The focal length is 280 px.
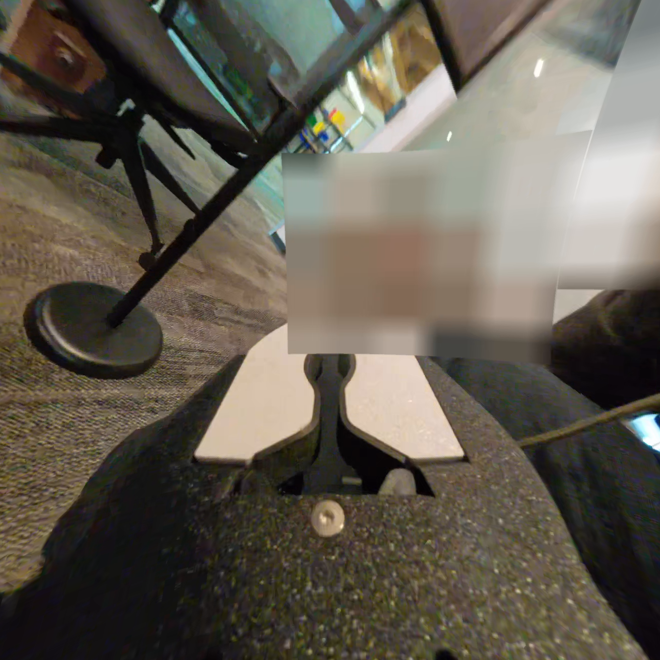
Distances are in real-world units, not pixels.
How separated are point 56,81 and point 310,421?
144.9 centimetres

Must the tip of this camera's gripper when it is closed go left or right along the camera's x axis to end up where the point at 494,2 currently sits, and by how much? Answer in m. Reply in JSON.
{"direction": "right", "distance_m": 0.218}

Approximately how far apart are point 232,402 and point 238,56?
7.202ft

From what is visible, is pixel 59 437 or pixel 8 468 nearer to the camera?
pixel 8 468

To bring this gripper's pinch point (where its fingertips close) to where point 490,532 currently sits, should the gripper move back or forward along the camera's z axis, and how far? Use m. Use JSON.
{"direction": "back", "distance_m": 0.096}

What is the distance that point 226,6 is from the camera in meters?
1.48

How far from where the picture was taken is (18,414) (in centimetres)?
42.9

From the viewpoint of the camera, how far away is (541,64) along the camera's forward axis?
4.821 ft

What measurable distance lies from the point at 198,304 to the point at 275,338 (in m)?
0.94

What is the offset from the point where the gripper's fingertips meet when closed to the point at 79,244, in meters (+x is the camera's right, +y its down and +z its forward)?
(-0.637, -0.208, 0.561)

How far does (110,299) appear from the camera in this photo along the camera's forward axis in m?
0.65

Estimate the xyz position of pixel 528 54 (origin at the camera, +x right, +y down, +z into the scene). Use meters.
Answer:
(1.073, -1.487, 1.495)

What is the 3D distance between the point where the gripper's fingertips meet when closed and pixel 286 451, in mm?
87

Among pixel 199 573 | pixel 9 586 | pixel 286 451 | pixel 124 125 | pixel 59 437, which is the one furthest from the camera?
pixel 124 125

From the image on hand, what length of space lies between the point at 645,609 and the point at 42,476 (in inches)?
25.54

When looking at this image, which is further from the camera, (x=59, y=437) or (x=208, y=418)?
(x=59, y=437)

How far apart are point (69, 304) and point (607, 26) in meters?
2.33

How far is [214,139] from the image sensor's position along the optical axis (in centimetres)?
79.9

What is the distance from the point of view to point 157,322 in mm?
723

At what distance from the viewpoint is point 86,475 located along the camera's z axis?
1.470 feet

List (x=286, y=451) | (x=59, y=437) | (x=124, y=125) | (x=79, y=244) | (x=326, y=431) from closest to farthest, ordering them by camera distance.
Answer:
(x=286, y=451), (x=326, y=431), (x=59, y=437), (x=79, y=244), (x=124, y=125)

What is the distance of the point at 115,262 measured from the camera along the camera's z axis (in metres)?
0.76

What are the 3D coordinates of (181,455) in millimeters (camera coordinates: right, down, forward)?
(-34, 29, 64)

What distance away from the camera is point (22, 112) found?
82.0 cm

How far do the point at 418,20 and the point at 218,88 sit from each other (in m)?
2.92

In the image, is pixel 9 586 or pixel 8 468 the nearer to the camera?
pixel 9 586

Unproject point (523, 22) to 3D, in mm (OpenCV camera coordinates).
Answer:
(270, -429, 386)
